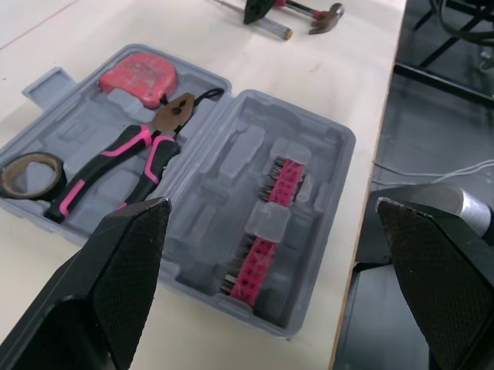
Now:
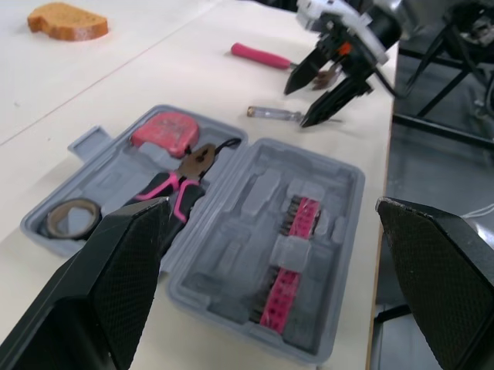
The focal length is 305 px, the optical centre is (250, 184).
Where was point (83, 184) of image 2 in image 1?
[43, 135]
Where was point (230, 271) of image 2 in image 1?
[203, 238]
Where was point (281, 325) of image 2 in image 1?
[252, 297]
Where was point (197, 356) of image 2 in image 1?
[164, 325]
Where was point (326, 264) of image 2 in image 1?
[305, 233]
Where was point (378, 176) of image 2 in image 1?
[370, 138]
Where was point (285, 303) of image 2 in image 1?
[259, 274]
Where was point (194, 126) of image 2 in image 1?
[171, 71]
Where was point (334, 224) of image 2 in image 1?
[318, 191]
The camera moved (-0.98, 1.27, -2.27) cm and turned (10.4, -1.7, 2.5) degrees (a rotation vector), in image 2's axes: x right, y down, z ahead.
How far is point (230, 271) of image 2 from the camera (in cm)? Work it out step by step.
Match in image 1: (203, 238)
Lens distortion: small
With the camera's turn undone = (203, 238) rotated by (-10.4, 1.7, -2.5) degrees = (214, 299)
Disparity in y = 299 - 271 = 28 px
Pixels from centre = 299 - 184 = 115 px
Depth = (focal length · move down - pixels from centre · move ahead) / disparity = (305 · 1.27 - 115 · (-2.27)) / 28 = (387.35 - (-261.05)) / 28 = 648.4 / 28 = 23.2 cm
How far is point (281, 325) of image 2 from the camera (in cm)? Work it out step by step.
Match in image 1: (252, 297)
Lens distortion: small
With the camera's turn undone = (252, 297) rotated by (-10.4, 1.7, -2.5) degrees = (268, 365)
Disparity in y = 365 - 325 = 40 px
Pixels from centre = 365 - 184 = 181 px
Depth = (focal length · move down - pixels from centre · move ahead) / disparity = (305 · 1.27 - 181 · (-2.27)) / 40 = (387.35 - (-410.87)) / 40 = 798.22 / 40 = 20.0 cm
